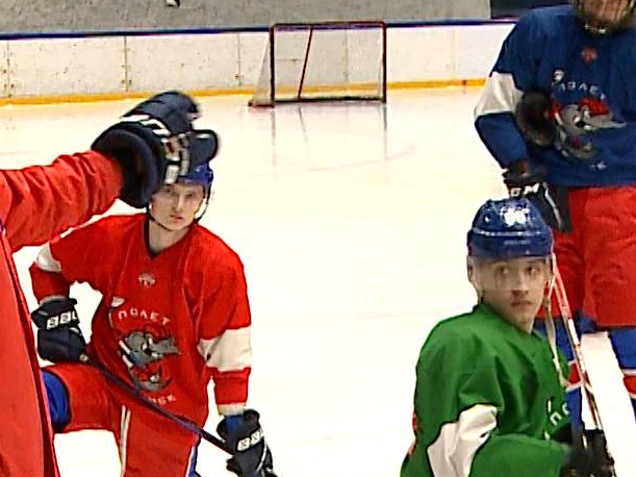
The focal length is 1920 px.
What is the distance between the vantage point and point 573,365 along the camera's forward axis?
13.5 ft

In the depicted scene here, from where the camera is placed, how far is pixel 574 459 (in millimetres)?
2828

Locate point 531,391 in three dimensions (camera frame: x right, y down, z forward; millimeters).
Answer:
(325, 233, 2942)

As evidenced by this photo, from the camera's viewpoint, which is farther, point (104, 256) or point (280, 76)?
point (280, 76)

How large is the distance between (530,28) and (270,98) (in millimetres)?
11570

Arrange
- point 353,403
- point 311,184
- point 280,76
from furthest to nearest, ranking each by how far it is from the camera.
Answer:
point 280,76 > point 311,184 > point 353,403

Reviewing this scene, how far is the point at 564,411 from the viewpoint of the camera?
302cm

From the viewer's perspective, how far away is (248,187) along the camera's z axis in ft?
35.6

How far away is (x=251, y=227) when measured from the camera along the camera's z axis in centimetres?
936

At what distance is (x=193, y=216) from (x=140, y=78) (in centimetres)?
1284

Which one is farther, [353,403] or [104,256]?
[353,403]

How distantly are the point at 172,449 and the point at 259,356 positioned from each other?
7.43ft

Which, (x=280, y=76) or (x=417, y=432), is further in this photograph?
(x=280, y=76)

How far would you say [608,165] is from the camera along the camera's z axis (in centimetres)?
481

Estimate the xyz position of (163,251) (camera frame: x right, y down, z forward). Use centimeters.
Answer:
(-34, 3, 423)

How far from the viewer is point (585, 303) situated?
16.6 feet

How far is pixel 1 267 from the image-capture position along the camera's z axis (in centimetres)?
194

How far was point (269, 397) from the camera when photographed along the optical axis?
5895 mm

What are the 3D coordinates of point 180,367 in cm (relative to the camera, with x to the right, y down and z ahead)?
(-31, 29, 428)

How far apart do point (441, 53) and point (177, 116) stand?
50.7 feet

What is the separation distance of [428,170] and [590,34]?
6.90 meters

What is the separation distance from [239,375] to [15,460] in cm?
217

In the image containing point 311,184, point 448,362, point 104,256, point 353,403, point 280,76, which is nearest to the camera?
point 448,362
